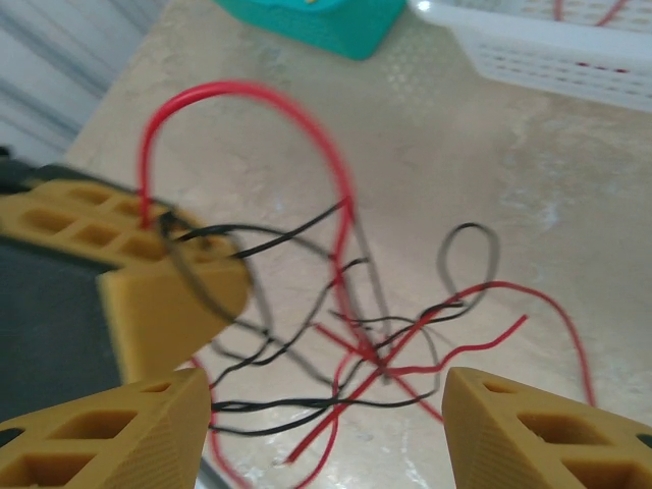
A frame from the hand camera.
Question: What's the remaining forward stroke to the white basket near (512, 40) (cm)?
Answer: 18.6 centimetres

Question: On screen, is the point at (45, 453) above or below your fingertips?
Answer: below

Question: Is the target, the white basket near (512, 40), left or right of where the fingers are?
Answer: right

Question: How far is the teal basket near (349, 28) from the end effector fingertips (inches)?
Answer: 12.5 inches

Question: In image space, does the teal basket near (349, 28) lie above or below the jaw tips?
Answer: above

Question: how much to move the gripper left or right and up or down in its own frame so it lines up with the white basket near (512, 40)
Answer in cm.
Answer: right: 10.4 centimetres, up: 7.3 centimetres

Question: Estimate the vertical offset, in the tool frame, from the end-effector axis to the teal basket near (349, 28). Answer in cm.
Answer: up: 8.2 centimetres

